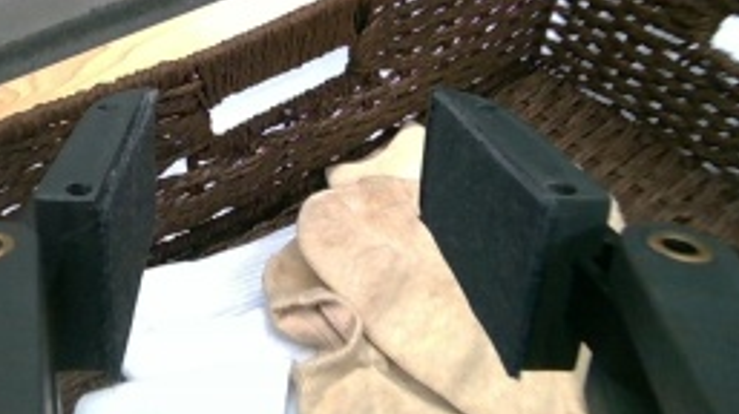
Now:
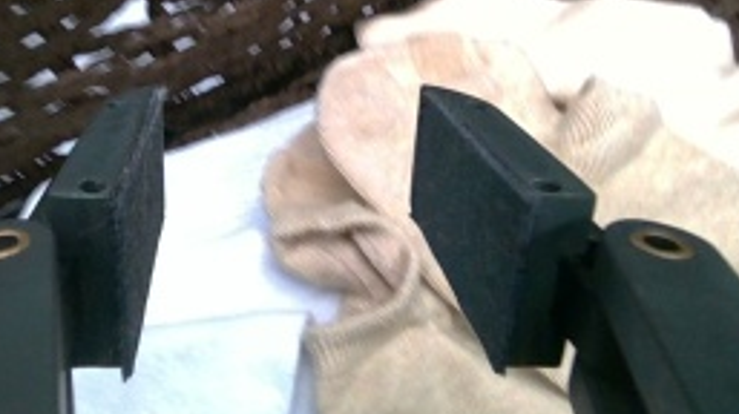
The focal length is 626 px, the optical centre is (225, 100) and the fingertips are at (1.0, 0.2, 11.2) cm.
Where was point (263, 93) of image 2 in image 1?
[262, 218]
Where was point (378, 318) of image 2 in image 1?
[337, 358]
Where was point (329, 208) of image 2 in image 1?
[305, 291]
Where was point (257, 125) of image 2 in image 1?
[258, 240]
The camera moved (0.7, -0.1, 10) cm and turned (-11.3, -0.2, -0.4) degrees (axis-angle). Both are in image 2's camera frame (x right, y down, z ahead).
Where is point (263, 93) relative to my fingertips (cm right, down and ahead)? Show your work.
Same point in image 1: (262, 218)
Lens distortion: small
Corrected for the turn = (262, 218) rotated by (11.3, 0.2, 0.4) degrees = (263, 93)
Disparity in x = 263 - 263 = 0 px, too small to triangulate
Depth by eye ≈ 22.4 cm
Right of the camera = (x - centre x) * depth / focal length = (263 - 225) * 22.4 / 626 = 1.4 cm
Down from the camera = (y - centre y) * depth / focal length = (93 - 100) * 22.4 / 626 = -0.3 cm
From the fingertips = (right, down, depth) - fingertips = (1.4, -0.3, 22.4) - (1.0, 0.2, 11.2) = (0.4, -0.5, 11.2) cm
Between the fingers? no
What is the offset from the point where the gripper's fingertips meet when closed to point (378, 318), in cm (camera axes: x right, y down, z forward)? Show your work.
Same point in image 1: (337, 358)
Lens distortion: small
Corrected for the turn = (337, 358) rotated by (11.3, 0.2, 0.4) degrees = (331, 224)
Disparity in y = 224 - 318 = -94 px
Pixels from centre = 224 - 100 = 124 px
Depth = (focal length * move down - pixels from centre * move ahead) / disparity = (626 * (-0.1) - 124 * 10) / (-94) = (-62.6 - 1240) / (-94) = -1302.6 / (-94) = 13.9 cm
Right of the camera = (x - centre x) * depth / focal length = (378 - 225) * 13.9 / 626 = 3.4 cm
Down from the camera = (y - centre y) * depth / focal length = (318 - 100) * 13.9 / 626 = 4.8 cm
From the fingertips = (right, down, depth) - fingertips = (3.4, 4.8, 13.9) - (1.0, 0.2, 11.2) = (2.4, 4.6, 2.7) cm
Between the fingers? no
